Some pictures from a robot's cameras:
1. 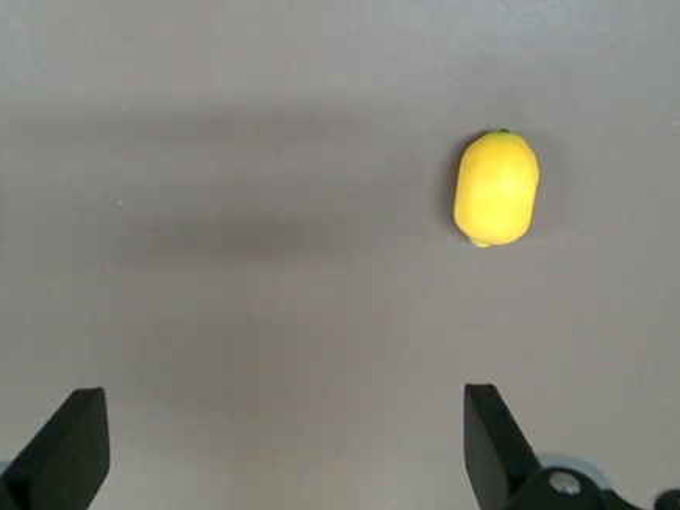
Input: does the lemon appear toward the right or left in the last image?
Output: Right
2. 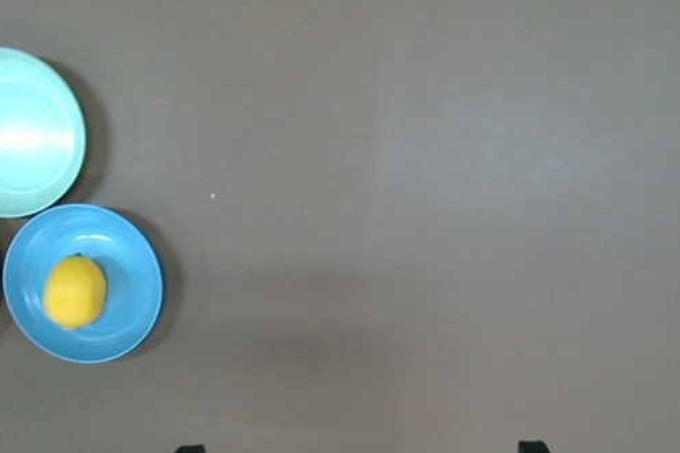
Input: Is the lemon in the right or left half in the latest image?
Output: Left
